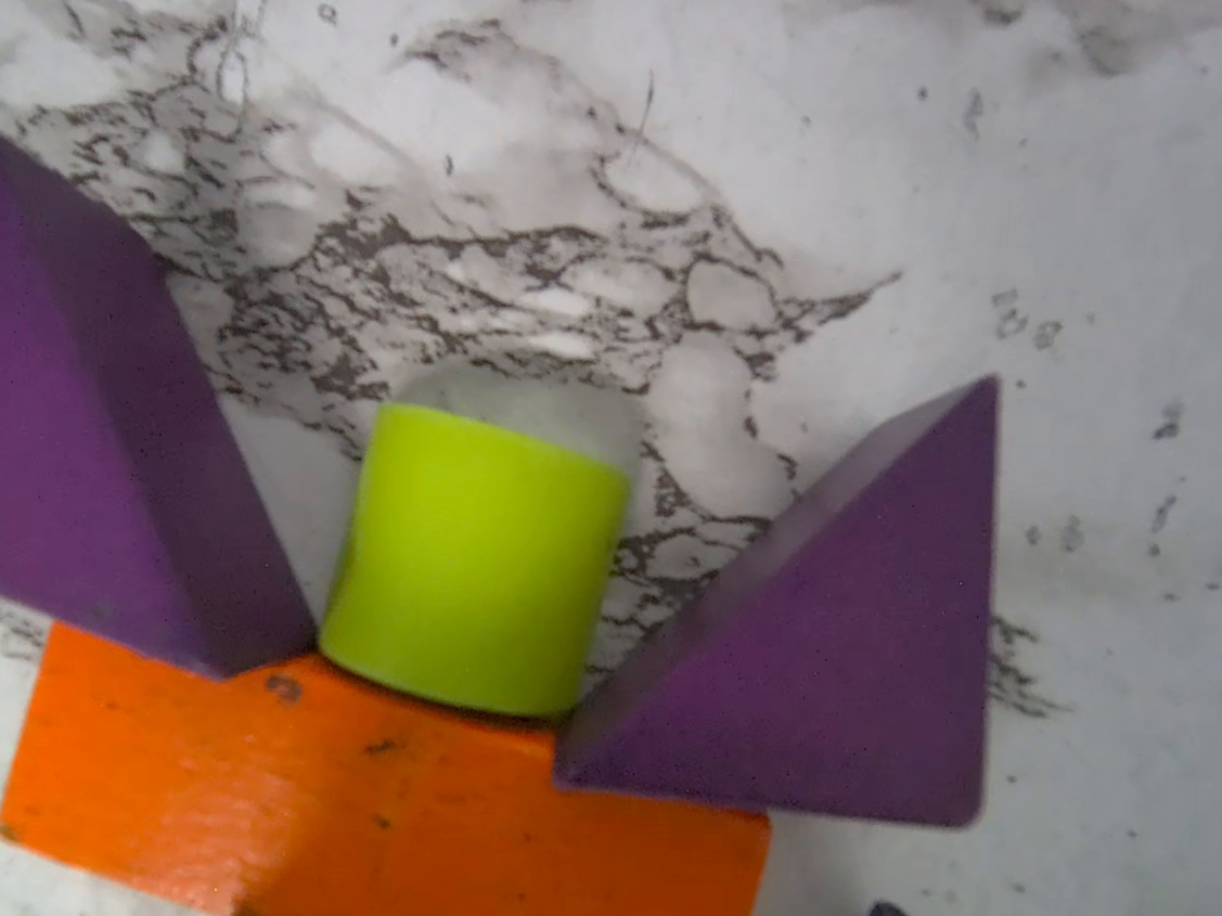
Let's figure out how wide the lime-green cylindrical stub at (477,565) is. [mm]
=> Best guess: 31 mm.
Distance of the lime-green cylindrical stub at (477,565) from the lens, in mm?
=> It's 84 mm away.
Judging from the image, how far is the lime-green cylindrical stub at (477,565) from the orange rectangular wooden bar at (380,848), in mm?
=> approx 33 mm
